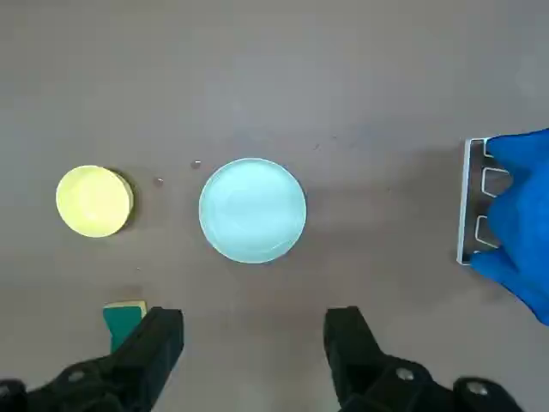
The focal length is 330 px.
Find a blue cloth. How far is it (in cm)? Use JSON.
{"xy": [520, 223], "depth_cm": 44.1}
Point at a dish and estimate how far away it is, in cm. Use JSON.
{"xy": [93, 201], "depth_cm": 57.3}
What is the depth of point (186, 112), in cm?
55.6
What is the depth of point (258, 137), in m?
0.565
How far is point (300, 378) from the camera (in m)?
0.651
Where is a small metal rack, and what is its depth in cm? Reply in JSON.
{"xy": [471, 202], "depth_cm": 58.3}
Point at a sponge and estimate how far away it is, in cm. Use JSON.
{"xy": [124, 316], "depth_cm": 59.3}
